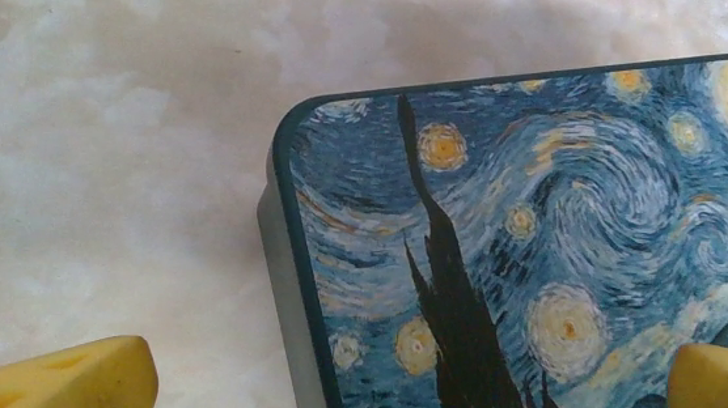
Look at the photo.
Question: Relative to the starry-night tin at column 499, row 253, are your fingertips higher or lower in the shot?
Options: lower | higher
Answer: lower

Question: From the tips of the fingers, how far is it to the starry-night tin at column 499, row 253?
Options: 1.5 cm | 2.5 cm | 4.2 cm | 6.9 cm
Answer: 4.2 cm

